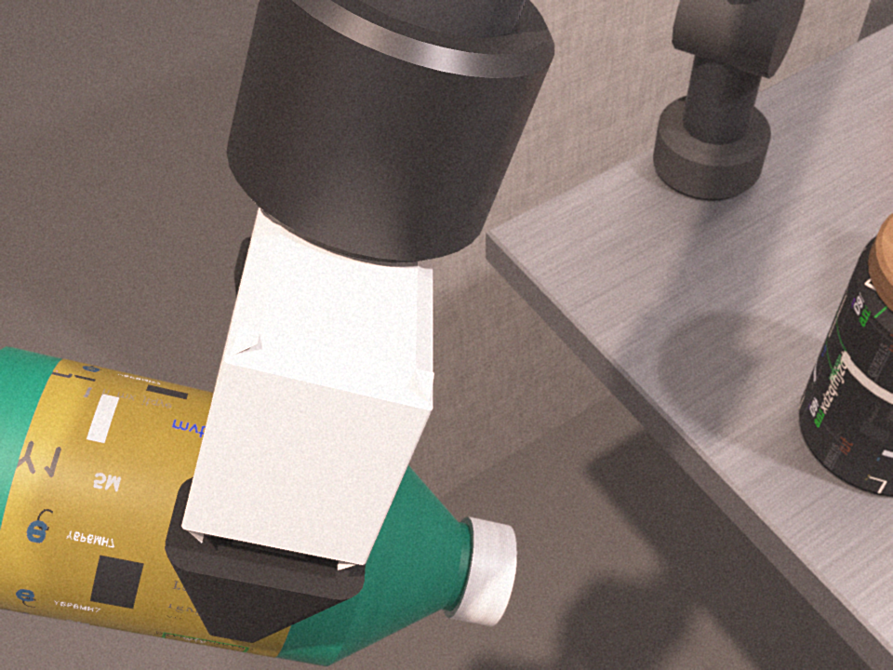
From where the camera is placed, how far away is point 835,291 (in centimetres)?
60.6

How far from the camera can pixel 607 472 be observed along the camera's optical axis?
4.835 feet

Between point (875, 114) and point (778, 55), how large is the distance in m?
0.157

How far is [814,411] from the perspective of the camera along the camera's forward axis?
0.523 metres

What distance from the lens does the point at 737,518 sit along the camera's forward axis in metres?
0.542

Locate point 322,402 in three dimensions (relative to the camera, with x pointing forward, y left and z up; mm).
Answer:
(189, 22, -12)

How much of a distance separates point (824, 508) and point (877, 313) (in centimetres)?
12.0

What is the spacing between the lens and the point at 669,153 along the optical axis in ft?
2.108

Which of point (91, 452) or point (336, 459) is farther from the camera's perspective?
point (91, 452)

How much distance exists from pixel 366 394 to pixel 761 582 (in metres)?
1.289

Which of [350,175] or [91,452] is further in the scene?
[91,452]

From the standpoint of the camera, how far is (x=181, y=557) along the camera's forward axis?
218 millimetres

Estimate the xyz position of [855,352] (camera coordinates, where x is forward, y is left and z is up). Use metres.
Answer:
(0.471, -0.183, -0.008)

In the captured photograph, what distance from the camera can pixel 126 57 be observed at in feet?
6.855

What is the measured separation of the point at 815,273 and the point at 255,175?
481 mm

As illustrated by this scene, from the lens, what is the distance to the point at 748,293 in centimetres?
60.7

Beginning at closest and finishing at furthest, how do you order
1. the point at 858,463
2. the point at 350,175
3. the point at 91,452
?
the point at 350,175 < the point at 91,452 < the point at 858,463

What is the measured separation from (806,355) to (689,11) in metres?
0.199

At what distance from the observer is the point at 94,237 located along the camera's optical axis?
70.30 inches

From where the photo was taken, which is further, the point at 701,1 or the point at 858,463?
the point at 701,1

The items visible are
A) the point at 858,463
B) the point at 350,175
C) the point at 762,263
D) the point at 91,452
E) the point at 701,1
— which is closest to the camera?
the point at 350,175

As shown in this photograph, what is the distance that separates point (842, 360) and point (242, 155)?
35.7cm

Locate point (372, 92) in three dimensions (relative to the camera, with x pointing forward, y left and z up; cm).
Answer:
(18.6, 1.3, 4.3)
